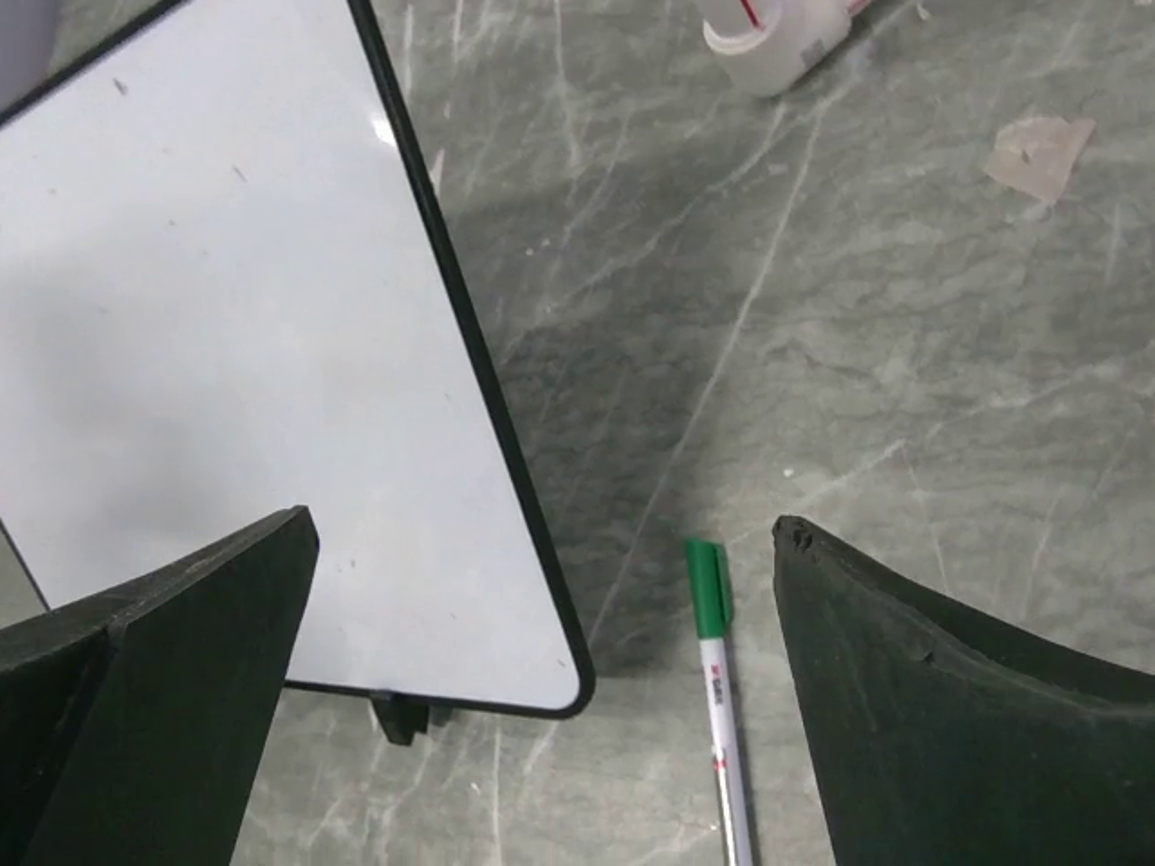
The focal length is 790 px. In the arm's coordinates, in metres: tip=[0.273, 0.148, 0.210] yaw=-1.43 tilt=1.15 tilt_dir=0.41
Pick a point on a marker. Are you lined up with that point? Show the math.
Marker: at (704, 554)
Going straight down, the gripper lands at: (814, 562)
Offset right in the picture ≈ -0.044 m
Offset up in the picture ≈ 0.004 m
Picture right, in the arm's axes = (cos(yaw), sin(yaw)) = (cos(-1.43), sin(-1.43)) = (0.140, -0.990)
Picture up, in the arm's axes = (-sin(yaw), cos(yaw)) = (0.990, 0.140)
Move = offset right × picture right + offset up × picture up = -0.044 × (0.140, -0.990) + 0.004 × (0.990, 0.140) = (-0.002, 0.044) m
Target = tip + move = (0.273, 0.148) + (-0.002, 0.044) = (0.271, 0.192) m
Distance to move = √((-0.002)² + 0.044²) = 0.044 m
Lined up (within 0.02 m)? 0.044 ≥ 0.02, so no
